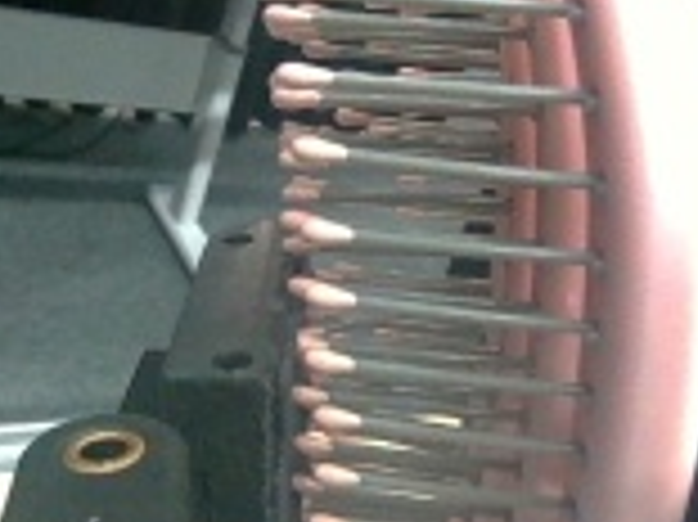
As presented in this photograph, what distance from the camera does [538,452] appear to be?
77mm

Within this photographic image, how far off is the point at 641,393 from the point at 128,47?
5.521ft

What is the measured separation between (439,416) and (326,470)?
0.036 ft

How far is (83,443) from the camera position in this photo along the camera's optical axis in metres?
0.074

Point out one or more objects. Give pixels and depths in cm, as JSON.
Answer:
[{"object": "bristles", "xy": [407, 177], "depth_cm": 8.4}]

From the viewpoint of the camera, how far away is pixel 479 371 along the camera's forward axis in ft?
0.261

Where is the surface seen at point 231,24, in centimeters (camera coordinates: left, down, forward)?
(20.1, -40.5, 167.7)

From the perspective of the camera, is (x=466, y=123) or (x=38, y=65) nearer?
(x=466, y=123)

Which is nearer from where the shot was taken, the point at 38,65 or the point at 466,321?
the point at 466,321

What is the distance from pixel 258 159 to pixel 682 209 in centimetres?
221.7

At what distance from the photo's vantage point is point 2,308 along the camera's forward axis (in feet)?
5.028

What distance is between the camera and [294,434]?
0.086 meters

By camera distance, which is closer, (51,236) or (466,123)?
(466,123)

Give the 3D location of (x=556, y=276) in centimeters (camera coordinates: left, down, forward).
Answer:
(-1.6, 0.1, 7.6)

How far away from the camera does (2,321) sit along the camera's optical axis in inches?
59.52

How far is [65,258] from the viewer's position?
67.04 inches

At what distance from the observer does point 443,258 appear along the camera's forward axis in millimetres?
82
